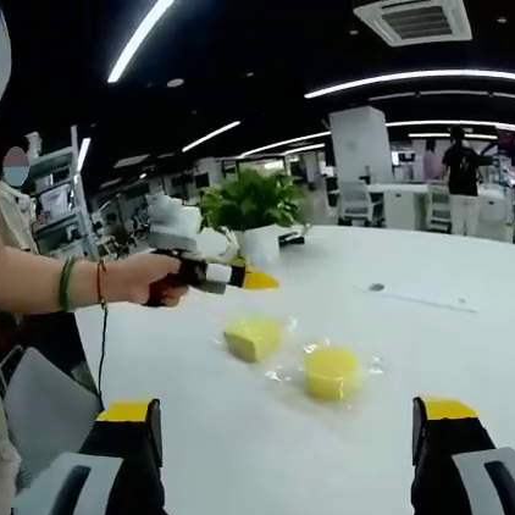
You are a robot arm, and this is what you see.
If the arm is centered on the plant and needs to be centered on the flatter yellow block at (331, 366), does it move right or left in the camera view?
right

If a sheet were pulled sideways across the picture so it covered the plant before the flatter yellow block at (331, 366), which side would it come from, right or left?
left

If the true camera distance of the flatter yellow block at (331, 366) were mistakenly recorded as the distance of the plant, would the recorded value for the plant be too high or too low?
too low

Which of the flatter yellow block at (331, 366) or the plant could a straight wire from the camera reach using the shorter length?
the flatter yellow block

